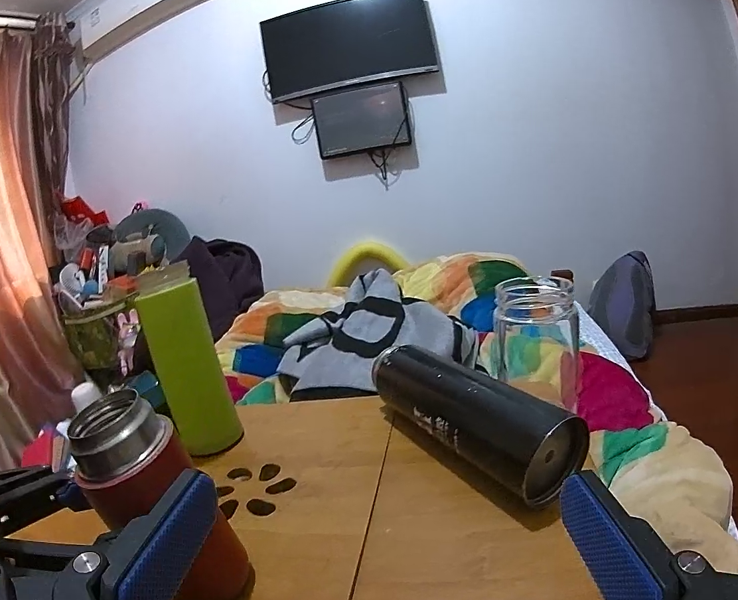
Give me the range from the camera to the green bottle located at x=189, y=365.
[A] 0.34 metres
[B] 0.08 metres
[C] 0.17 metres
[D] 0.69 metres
[A]
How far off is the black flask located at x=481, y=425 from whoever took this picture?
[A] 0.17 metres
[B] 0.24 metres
[B]
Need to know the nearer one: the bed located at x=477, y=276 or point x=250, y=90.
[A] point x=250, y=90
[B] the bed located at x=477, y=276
[B]
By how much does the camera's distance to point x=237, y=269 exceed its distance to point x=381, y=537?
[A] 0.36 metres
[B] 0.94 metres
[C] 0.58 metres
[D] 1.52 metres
[B]
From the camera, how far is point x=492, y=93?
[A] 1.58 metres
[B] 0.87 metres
[A]
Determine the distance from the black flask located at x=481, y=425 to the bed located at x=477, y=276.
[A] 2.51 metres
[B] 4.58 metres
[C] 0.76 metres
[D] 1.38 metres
[C]
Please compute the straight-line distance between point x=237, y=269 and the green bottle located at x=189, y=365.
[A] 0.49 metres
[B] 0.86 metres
[B]
